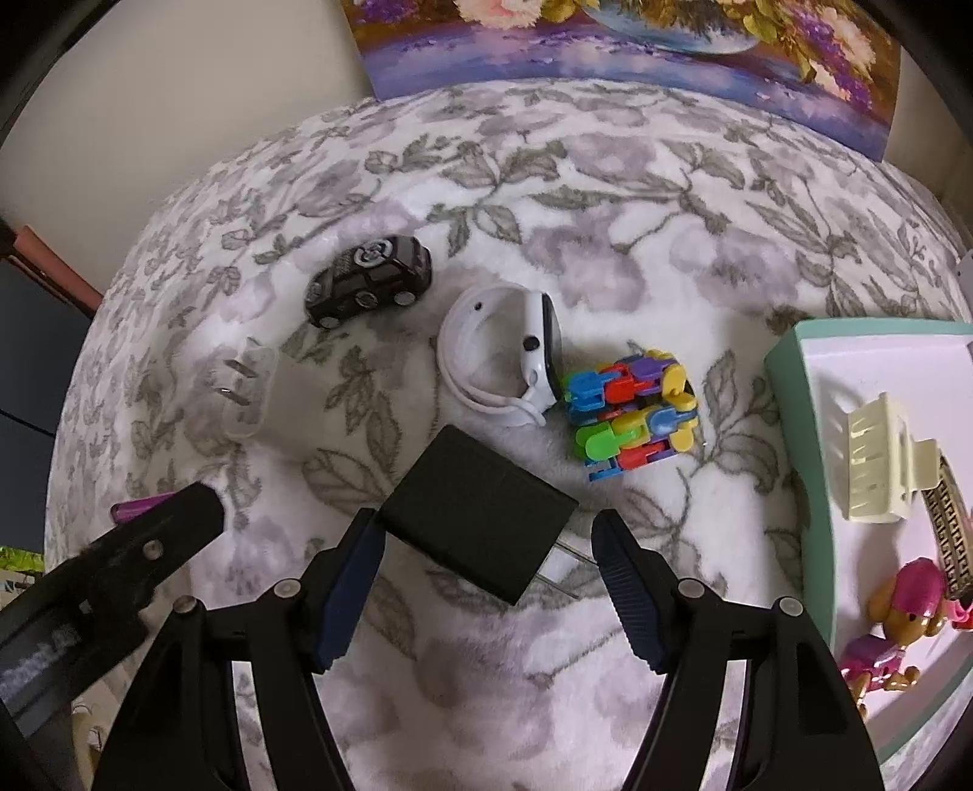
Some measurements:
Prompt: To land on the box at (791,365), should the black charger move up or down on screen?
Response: Up.

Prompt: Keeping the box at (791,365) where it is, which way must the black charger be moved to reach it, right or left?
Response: Right.

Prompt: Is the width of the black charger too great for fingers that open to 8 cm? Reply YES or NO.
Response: NO.

